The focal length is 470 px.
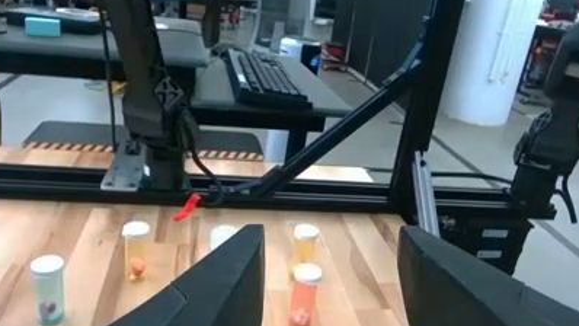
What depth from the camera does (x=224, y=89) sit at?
1.030 metres

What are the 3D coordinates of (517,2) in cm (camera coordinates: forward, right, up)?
(398.2, 194.0, 137.1)

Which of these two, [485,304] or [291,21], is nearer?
[485,304]

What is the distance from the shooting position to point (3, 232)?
0.552 m

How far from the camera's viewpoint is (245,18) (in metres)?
4.390

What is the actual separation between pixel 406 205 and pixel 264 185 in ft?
0.721

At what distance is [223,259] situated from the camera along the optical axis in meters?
0.085

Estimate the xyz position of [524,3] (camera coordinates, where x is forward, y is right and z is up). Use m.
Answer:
(3.979, 2.000, 1.357)

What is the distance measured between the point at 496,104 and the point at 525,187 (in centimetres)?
392.6

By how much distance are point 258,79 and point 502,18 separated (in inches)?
146.73

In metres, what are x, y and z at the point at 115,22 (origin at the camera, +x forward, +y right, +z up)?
(0.514, -0.190, 0.154)

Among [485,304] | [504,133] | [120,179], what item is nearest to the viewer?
[485,304]

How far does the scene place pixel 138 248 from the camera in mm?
495

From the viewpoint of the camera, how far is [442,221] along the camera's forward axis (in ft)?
2.464

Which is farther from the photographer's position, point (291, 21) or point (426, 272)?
point (291, 21)

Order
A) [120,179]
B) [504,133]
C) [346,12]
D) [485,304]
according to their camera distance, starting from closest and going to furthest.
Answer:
[485,304], [120,179], [504,133], [346,12]

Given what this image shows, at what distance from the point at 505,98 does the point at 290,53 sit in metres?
3.277

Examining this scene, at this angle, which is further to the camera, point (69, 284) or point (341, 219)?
point (341, 219)

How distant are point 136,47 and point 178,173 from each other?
0.651 feet

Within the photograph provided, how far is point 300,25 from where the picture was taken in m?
3.910

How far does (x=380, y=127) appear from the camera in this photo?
3.941 m

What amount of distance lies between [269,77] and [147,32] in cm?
55.7

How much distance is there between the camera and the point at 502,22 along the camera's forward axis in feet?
13.351
